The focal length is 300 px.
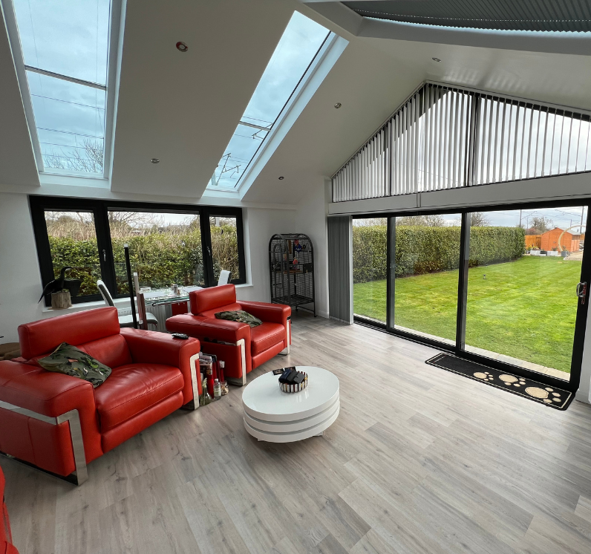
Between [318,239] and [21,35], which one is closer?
[21,35]

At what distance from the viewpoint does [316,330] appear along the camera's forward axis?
194 inches

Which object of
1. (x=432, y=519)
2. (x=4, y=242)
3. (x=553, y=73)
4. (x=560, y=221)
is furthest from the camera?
(x=4, y=242)

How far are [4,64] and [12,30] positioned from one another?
28 centimetres

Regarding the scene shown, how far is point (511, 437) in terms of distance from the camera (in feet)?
7.64

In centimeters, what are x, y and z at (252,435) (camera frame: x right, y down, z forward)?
(-34, 124, 235)

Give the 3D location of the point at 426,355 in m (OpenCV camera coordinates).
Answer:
(1.68, 1.00, 3.86)

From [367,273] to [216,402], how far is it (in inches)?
127

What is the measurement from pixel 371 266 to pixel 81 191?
170 inches

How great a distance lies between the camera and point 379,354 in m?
3.93

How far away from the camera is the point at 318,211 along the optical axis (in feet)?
18.1

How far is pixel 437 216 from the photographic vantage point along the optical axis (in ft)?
12.9

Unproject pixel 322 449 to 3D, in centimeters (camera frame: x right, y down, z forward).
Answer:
(20, 129, 226)

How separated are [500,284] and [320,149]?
2.97 metres

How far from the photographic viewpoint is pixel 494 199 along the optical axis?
3.15m

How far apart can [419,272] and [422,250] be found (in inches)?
12.7

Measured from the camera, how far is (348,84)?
3.36 metres

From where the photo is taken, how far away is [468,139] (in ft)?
11.0

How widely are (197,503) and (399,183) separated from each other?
412 cm

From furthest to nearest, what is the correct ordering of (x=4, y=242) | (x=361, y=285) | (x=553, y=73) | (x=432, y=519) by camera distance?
(x=361, y=285) > (x=4, y=242) > (x=553, y=73) > (x=432, y=519)

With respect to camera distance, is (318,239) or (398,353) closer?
(398,353)

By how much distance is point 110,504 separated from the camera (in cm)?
183

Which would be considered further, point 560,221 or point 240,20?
point 560,221
